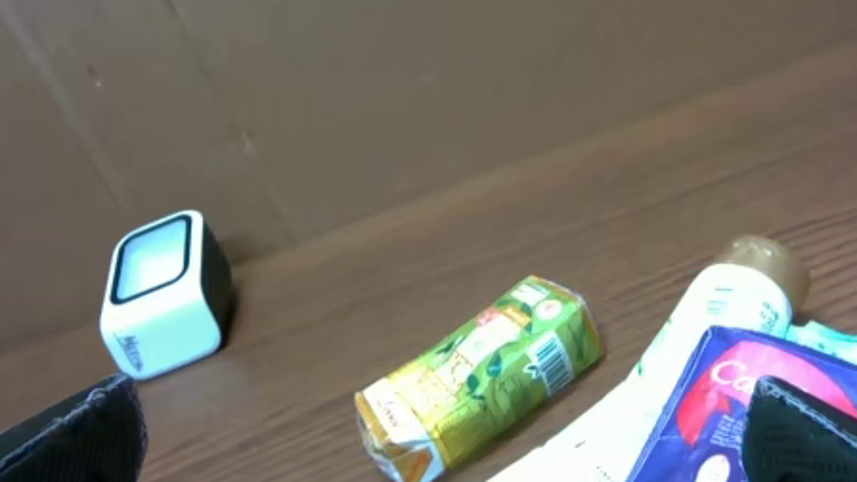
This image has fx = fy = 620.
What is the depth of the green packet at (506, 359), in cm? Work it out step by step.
Real size ≈ 13.5 cm
Endpoints: (371, 454), (583, 306)
Size in pixels = √((583 - 371)² + (454 - 306)²) = 259 px
Distance = focal length × real size / size in pixels = 620 × 13.5 / 259 = 32.3 cm
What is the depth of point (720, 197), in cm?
45.1
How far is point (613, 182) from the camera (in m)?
0.529
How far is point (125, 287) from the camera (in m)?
0.526
